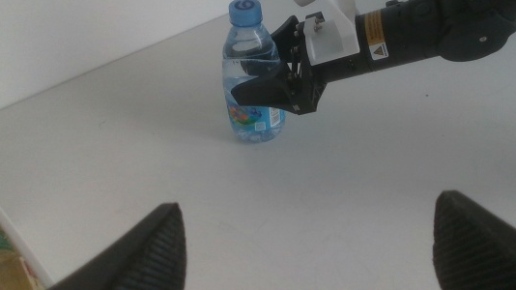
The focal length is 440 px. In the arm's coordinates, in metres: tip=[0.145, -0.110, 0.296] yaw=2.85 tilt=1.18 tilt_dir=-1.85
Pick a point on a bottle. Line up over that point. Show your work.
Bottle: at (243, 50)
Spot straight below the gripper: below the image
Gap right in the image ≈ -0.062 m
Gap up in the image ≈ 0.289 m
Image right, in the arm's axes = (cos(yaw), sin(yaw)) = (cos(2.85), sin(2.85)) = (-0.958, 0.287)
Image up, in the arm's axes = (-sin(yaw), cos(yaw)) = (-0.287, -0.958)
Move = gap right × image right + gap up × image up = -0.062 × (-0.958, 0.287) + 0.289 × (-0.287, -0.958) = (-0.024, -0.295) m
Target = tip + move = (0.145, -0.110) + (-0.024, -0.295) = (0.121, -0.405) m
Distance to move = √((-0.024)² + (-0.295)²) = 0.296 m
Already lined up (within 0.02 m)? 0.296 ≥ 0.02, so no
